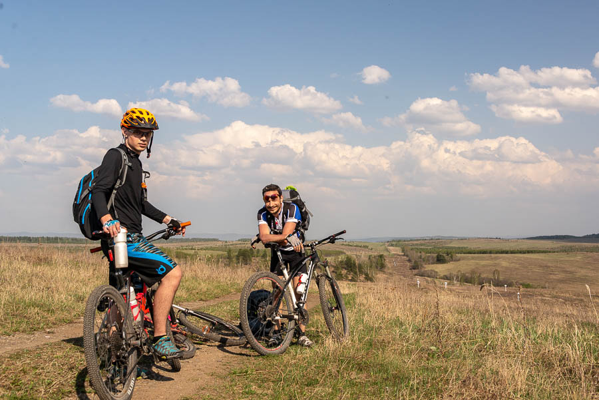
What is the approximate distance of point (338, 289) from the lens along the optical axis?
6.59 m

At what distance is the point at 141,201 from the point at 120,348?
150cm

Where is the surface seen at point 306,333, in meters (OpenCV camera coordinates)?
(0.10, 1.99, 6.98)

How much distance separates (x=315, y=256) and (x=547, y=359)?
3.16 m

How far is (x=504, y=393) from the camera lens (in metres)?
4.21

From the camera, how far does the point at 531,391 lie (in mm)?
4441

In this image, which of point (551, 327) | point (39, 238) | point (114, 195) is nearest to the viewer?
point (114, 195)

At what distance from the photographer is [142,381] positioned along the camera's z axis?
4449mm

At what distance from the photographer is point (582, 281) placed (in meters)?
78.1

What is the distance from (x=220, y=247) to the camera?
228ft

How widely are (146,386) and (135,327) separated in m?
0.72

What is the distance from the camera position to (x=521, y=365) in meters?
5.52

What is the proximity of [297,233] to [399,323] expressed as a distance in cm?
276

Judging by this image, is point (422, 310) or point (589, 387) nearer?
point (589, 387)

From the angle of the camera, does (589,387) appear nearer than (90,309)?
No

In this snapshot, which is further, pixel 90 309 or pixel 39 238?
pixel 39 238

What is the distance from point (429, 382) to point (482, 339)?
2517 millimetres

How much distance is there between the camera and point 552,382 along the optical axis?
4938mm

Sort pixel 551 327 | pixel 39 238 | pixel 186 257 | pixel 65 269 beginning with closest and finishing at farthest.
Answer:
pixel 551 327
pixel 65 269
pixel 39 238
pixel 186 257

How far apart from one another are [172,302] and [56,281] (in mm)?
6344

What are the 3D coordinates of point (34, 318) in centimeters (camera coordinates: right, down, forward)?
(-380, 170, 668)

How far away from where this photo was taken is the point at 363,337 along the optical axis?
20.5 ft

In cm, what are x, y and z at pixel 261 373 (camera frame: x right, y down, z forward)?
(-39, 181, 488)
